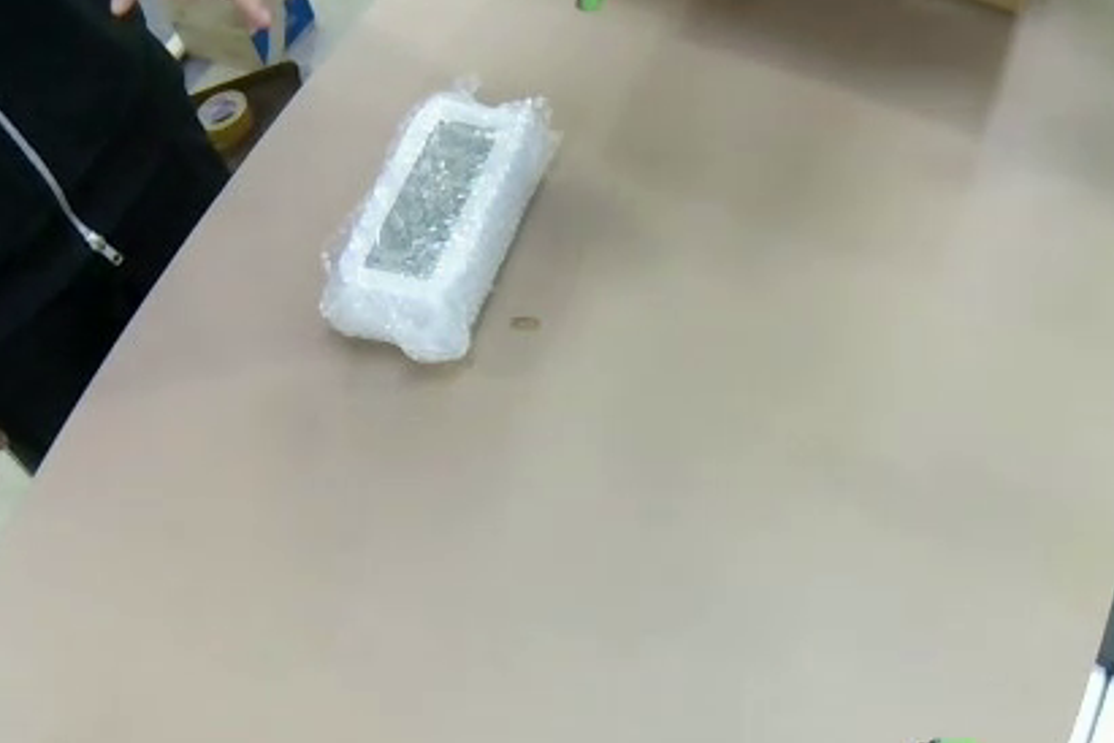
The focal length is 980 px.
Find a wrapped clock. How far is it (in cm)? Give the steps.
Location: (440, 215)
Endpoints: (372, 187), (511, 248)
Apparent span = √((511 − 372)² + (248 − 187)²) = 152 px
Physical span ≈ 8.7 cm
Distance from the camera = focal length × physical span ÷ apparent span = 980 × 8.7 ÷ 152 = 56.1 cm
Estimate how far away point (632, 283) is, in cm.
55.2
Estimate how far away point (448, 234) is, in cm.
51.4
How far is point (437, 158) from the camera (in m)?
0.530
